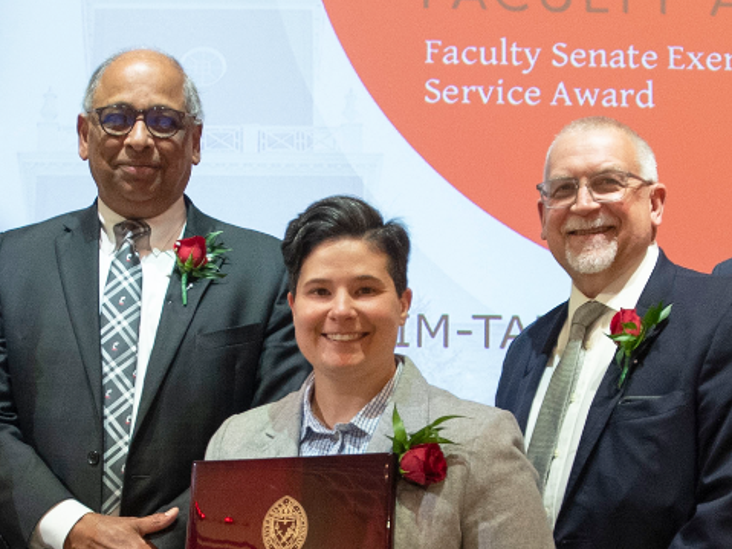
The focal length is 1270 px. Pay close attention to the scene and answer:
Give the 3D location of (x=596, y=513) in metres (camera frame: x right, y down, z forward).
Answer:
(0.42, 0.43, 2.32)

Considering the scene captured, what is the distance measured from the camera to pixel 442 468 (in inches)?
77.3

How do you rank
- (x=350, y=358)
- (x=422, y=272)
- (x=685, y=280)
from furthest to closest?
1. (x=422, y=272)
2. (x=685, y=280)
3. (x=350, y=358)

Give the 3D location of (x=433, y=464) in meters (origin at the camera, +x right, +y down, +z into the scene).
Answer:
(0.10, 0.29, 1.95)

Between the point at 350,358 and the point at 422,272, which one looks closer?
the point at 350,358

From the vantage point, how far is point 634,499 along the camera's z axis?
2299 millimetres

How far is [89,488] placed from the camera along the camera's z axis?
264 centimetres

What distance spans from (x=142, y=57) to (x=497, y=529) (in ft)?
4.63

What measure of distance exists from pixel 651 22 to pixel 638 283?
1.95m

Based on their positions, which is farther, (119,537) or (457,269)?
(457,269)

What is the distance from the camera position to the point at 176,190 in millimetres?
2877

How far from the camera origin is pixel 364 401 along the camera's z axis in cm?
217

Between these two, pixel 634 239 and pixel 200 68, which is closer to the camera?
pixel 634 239

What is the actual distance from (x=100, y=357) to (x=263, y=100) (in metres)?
1.58

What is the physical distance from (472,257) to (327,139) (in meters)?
0.60

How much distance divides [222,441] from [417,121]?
206 cm

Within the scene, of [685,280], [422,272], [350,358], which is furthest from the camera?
[422,272]

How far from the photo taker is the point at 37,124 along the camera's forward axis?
4082 millimetres

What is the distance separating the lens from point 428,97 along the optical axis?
4136 millimetres

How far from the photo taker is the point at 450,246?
4.08m

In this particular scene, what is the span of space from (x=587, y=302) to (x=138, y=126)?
104 cm

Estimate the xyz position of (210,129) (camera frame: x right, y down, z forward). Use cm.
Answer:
(-50, -47, 409)

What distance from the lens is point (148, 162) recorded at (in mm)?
2787
